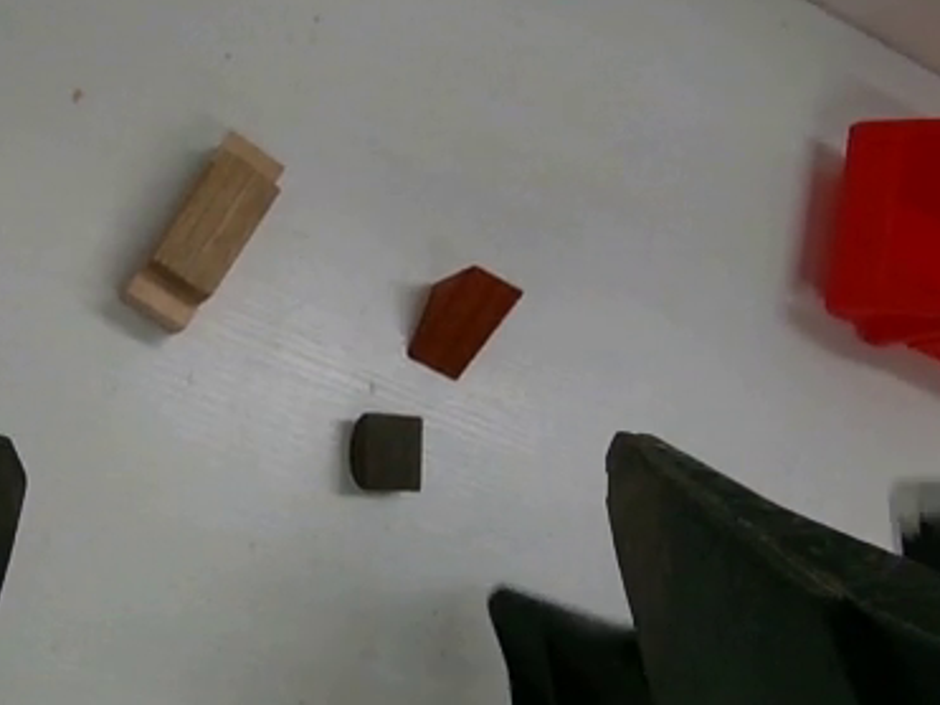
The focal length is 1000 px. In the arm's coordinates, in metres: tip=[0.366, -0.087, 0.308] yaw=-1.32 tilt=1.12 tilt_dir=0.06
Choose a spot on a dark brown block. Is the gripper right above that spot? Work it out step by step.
Dark brown block: pixel (386, 442)
Going straight down, the gripper lands at: (85, 513)
Offset right in the picture ≈ 0.131 m
Offset up in the picture ≈ 0.031 m
Picture right, in the arm's axes = (cos(yaw), sin(yaw)) = (cos(-1.32), sin(-1.32)) = (0.248, -0.969)
Picture up, in the arm's axes = (-sin(yaw), cos(yaw)) = (0.969, 0.248)
Move = offset right × picture right + offset up × picture up = 0.131 × (0.248, -0.969) + 0.031 × (0.969, 0.248) = (0.063, -0.119) m
Goal = tip + move = (0.366, -0.087) + (0.063, -0.119) = (0.429, -0.206) m
Length of the move = √(0.063² + (-0.119)²) = 0.135 m
Lined up (within 0.02 m)? 0.135 ≥ 0.02, so no
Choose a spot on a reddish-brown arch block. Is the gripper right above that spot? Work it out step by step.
Reddish-brown arch block: pixel (467, 305)
Going straight down, the gripper lands at: (85, 513)
Offset right in the picture ≈ 0.169 m
Offset up in the picture ≈ 0.097 m
Picture right, in the arm's axes = (cos(yaw), sin(yaw)) = (cos(-1.32), sin(-1.32)) = (0.248, -0.969)
Picture up, in the arm's axes = (-sin(yaw), cos(yaw)) = (0.969, 0.248)
Move = offset right × picture right + offset up × picture up = 0.169 × (0.248, -0.969) + 0.097 × (0.969, 0.248) = (0.136, -0.140) m
Goal = tip + move = (0.366, -0.087) + (0.136, -0.140) = (0.502, -0.227) m
Length of the move = √(0.136² + (-0.140)²) = 0.195 m
Lined up (within 0.02 m)? 0.195 ≥ 0.02, so no
